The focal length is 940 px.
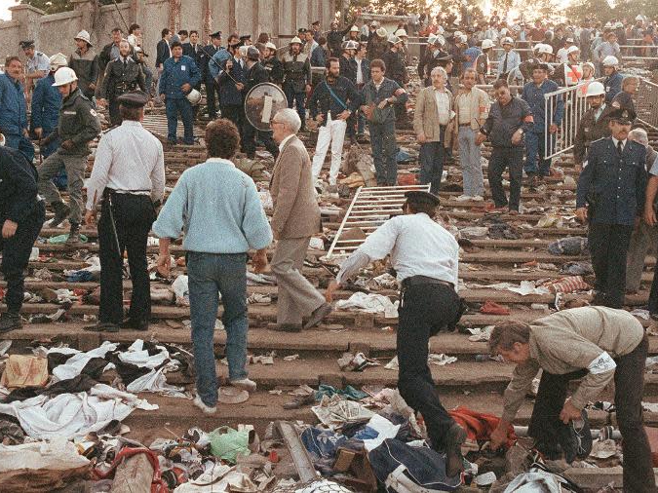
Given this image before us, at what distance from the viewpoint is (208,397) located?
689 centimetres

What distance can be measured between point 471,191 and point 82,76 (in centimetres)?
699

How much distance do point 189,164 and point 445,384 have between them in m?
8.86

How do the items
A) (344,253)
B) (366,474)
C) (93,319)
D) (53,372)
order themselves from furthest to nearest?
(344,253) → (93,319) → (53,372) → (366,474)

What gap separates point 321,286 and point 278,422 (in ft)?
11.1

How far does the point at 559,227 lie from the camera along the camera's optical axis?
12.5 meters

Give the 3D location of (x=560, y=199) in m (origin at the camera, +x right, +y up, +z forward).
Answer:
(3.56, 0.73, 14.36)

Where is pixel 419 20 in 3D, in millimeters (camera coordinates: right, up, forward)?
(3226, 8031, 33259)

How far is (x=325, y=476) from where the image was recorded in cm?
608

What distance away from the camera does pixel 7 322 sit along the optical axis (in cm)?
821

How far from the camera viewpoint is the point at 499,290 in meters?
10.1

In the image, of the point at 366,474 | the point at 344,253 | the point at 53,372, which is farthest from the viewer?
the point at 344,253

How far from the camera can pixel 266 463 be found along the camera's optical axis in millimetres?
6384

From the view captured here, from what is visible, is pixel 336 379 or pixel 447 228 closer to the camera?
pixel 336 379

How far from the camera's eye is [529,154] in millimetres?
14780

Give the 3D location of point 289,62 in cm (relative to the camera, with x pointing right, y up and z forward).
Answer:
(-76, 349, 1781)

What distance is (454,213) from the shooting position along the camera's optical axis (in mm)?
13134

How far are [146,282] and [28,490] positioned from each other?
113 inches

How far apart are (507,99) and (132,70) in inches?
243

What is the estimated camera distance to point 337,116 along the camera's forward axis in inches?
574

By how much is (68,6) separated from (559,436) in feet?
91.7

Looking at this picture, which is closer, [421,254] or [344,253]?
[421,254]

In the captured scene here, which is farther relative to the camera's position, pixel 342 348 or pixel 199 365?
pixel 342 348
